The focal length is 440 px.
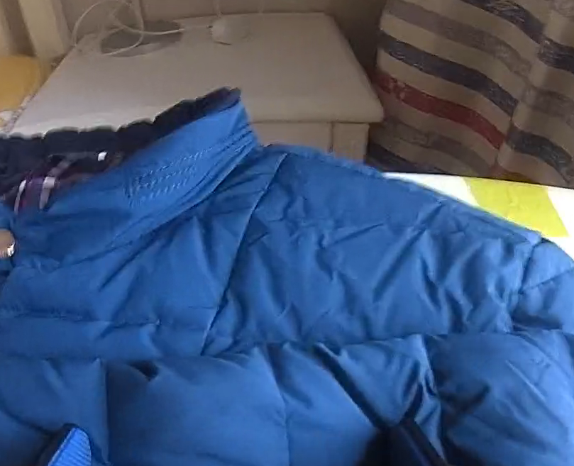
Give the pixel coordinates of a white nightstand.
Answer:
(228,69)

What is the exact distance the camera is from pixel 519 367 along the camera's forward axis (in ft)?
0.37

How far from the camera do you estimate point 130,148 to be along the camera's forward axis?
0.21 meters

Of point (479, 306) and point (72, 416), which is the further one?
point (479, 306)

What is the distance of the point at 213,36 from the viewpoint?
0.68 meters

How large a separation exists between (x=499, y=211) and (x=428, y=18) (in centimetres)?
44.3

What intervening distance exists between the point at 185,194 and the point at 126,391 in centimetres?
8.6

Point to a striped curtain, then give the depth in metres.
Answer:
[561, 47], 0.371 metres

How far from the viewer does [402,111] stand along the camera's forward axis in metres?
0.61

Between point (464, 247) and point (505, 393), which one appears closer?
point (505, 393)

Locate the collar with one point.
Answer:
(114,161)

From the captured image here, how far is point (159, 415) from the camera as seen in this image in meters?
0.10

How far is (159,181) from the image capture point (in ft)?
0.54

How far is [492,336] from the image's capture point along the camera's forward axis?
0.13 metres

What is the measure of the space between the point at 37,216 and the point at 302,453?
0.14 meters

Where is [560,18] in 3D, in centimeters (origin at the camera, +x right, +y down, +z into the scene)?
(28.9, -24.1, 35.8)

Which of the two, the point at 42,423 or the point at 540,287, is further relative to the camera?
the point at 540,287

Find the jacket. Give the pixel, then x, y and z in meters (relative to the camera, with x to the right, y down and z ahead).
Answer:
(242, 274), at (-0.015, 0.014, 0.148)

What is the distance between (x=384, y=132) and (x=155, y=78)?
1.108 feet

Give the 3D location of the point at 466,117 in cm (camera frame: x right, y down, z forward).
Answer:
(25.7, -17.4, 58.1)

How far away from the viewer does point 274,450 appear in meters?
0.09
